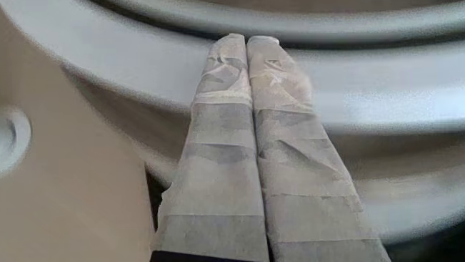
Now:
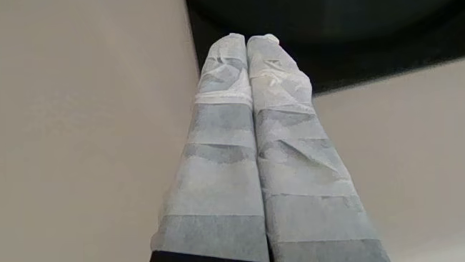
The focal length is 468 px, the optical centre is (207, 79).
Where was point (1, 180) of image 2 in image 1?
out of view
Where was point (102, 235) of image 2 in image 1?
out of view
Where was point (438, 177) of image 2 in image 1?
out of view
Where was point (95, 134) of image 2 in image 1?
out of view
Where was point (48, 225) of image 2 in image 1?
out of view
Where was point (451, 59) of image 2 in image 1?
out of view
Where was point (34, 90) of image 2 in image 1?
out of view
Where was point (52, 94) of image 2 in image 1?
out of view
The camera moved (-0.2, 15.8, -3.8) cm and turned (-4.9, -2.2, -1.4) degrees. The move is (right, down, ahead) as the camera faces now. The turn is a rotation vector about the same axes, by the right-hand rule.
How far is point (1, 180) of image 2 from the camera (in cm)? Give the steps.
Same point in image 1: out of view, so can't triangulate
Depth: about 29.6 cm
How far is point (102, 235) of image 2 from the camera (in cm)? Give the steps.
Same point in image 1: out of view, so can't triangulate
Depth: about 26.7 cm
